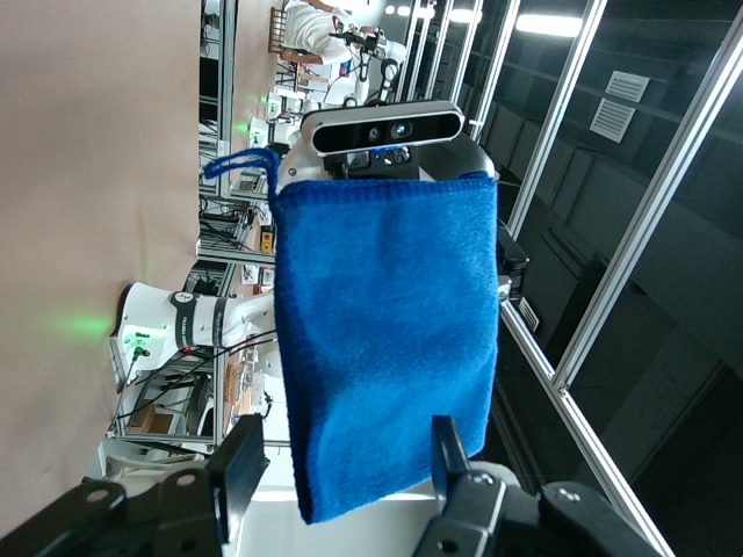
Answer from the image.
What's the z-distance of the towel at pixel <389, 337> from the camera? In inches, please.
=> 6.7 in or so.
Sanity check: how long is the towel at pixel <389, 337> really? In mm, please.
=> close to 126 mm
